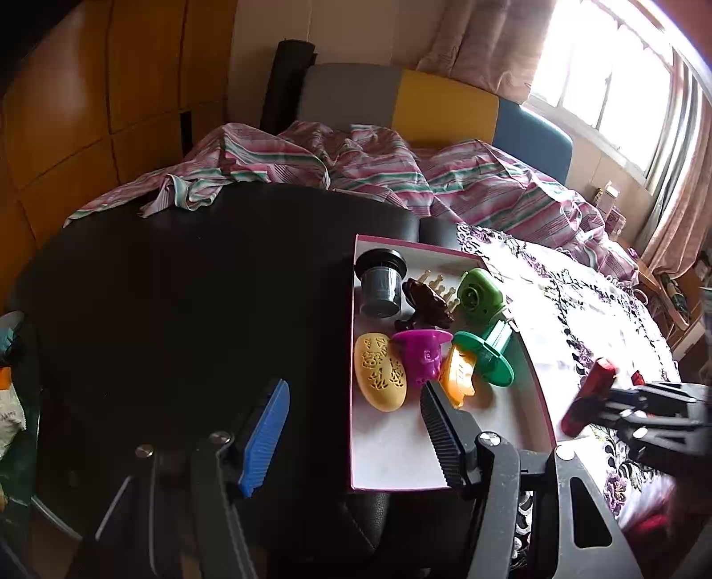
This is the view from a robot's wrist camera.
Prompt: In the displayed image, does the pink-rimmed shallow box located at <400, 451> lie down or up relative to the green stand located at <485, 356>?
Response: down

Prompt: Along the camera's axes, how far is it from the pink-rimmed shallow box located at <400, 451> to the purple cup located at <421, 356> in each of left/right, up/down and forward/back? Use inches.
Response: right: 0.8in; up: 2.9in; forward: 1.0in

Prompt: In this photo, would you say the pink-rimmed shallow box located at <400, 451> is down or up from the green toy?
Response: down

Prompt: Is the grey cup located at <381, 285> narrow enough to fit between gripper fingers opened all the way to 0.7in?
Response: nope

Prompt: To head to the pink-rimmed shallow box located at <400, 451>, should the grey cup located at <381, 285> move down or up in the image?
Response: down

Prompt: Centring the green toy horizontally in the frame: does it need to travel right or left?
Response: left

